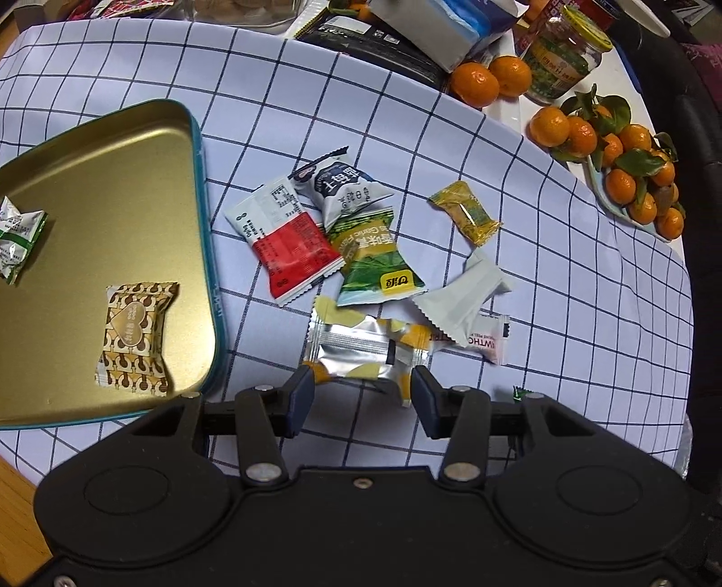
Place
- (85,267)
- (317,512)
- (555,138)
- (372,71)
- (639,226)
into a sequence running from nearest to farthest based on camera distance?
1. (317,512)
2. (85,267)
3. (372,71)
4. (555,138)
5. (639,226)

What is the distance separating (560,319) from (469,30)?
0.250 meters

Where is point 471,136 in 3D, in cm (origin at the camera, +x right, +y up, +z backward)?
(8.6, 12.7, -23.9)

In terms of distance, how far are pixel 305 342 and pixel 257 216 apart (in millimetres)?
85

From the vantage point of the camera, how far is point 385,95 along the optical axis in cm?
22.0

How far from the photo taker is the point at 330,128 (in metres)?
0.229

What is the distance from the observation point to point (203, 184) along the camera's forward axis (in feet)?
0.598

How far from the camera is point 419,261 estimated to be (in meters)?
0.230

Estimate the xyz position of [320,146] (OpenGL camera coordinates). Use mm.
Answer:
(-32, 108, -229)

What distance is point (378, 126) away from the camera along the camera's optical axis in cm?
23.3

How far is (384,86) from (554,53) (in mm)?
196

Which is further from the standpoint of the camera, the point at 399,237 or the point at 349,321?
the point at 399,237

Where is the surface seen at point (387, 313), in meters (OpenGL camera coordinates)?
(0.015, -0.012, -0.218)

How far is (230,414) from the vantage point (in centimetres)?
8.9

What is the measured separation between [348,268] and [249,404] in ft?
0.388

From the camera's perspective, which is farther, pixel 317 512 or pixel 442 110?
pixel 442 110

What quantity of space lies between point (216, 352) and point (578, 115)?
39.1 cm

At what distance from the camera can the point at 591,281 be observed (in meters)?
0.267

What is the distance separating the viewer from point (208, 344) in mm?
188

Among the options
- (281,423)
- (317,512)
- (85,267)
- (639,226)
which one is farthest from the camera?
(639,226)

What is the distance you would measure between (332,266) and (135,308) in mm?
124

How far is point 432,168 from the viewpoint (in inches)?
9.72

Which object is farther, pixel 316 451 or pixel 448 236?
pixel 448 236
